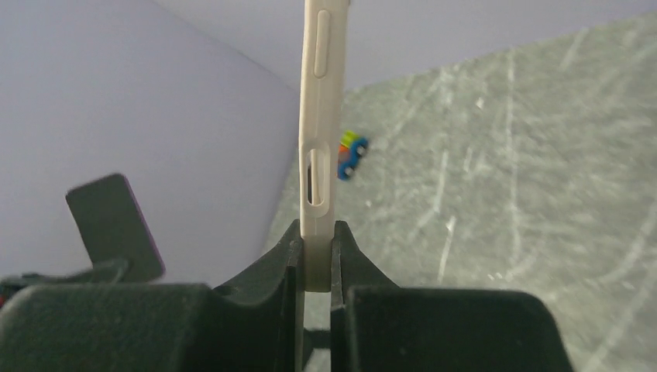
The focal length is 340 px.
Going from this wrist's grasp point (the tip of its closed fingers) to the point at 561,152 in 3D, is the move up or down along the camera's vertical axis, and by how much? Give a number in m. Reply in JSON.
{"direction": "up", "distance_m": 0.058}

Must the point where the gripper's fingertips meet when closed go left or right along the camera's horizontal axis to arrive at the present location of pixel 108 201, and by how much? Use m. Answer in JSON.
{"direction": "left", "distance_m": 0.275}

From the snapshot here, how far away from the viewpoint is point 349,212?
2.167 feet

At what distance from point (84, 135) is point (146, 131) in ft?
0.360

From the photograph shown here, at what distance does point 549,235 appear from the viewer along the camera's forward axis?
0.385m

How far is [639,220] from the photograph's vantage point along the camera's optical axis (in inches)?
13.01

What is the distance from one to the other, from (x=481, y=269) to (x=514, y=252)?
47 millimetres

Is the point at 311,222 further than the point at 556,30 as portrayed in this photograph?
No

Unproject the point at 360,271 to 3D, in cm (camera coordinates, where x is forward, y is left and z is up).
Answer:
(8.8, -0.7, -2.3)

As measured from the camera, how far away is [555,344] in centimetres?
3.1

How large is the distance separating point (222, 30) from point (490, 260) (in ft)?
2.338

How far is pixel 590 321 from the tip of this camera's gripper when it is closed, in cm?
34.1

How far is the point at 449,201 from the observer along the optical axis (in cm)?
49.9

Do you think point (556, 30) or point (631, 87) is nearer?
point (631, 87)

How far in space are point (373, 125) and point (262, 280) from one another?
0.635 m

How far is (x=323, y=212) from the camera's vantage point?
0.112 metres

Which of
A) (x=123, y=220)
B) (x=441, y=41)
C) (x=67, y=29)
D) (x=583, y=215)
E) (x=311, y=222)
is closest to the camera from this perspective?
(x=311, y=222)

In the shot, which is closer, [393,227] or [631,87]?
[631,87]

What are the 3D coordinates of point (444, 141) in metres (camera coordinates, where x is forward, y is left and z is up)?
(0.543, -0.177, 0.069)

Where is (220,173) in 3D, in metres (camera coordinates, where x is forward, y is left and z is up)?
(0.821, 0.279, 0.027)

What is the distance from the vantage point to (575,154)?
1.289ft

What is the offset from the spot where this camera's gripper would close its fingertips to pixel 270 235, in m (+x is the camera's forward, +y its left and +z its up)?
(0.710, 0.157, -0.113)

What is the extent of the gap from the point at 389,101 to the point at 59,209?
2.214 feet

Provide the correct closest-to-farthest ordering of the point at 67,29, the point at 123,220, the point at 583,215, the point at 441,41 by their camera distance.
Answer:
the point at 583,215, the point at 123,220, the point at 441,41, the point at 67,29

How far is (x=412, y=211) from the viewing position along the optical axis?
54.5cm

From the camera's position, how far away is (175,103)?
0.753 meters

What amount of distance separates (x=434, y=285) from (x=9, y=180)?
743 mm
